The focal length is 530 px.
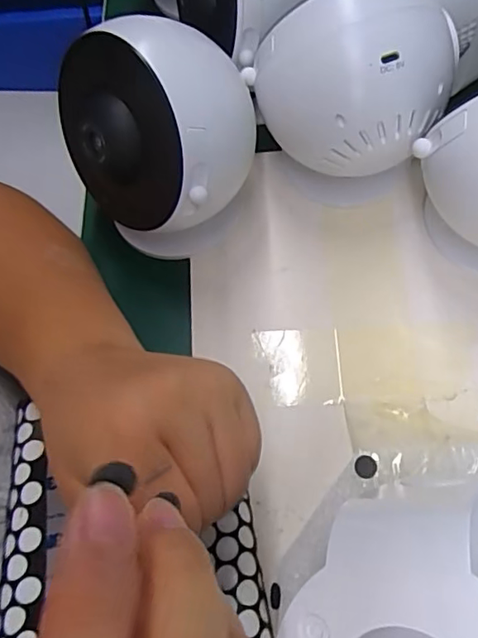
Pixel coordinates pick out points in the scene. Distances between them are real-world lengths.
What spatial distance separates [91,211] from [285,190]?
0.12 metres

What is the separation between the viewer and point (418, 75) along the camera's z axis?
246mm

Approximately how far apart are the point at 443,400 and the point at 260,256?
0.452 ft

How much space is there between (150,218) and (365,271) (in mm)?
132

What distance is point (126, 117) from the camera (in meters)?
0.26

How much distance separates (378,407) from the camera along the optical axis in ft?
0.95

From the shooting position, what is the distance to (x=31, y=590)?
232 mm

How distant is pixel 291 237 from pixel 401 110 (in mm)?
108

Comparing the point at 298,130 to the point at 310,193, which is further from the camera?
the point at 310,193

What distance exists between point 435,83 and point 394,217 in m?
0.09

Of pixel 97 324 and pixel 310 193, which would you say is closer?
pixel 97 324

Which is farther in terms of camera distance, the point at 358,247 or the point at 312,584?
the point at 358,247

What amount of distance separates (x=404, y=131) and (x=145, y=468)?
0.672 ft

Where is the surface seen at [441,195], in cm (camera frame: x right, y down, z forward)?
(10.5, -6.4, 26.6)

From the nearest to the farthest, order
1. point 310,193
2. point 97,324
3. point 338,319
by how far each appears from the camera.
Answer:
point 97,324
point 338,319
point 310,193

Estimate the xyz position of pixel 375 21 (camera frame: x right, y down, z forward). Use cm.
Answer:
(6.4, -13.9, 24.0)

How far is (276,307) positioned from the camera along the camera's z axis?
321 mm

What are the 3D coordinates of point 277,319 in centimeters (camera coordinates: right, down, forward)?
(2.4, 0.0, 31.8)

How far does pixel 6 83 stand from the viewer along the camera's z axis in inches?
31.13

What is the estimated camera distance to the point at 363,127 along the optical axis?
0.26 meters

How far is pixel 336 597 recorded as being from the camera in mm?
162

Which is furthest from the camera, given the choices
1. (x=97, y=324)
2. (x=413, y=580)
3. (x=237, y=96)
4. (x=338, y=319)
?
(x=338, y=319)

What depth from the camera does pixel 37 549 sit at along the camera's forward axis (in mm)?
238
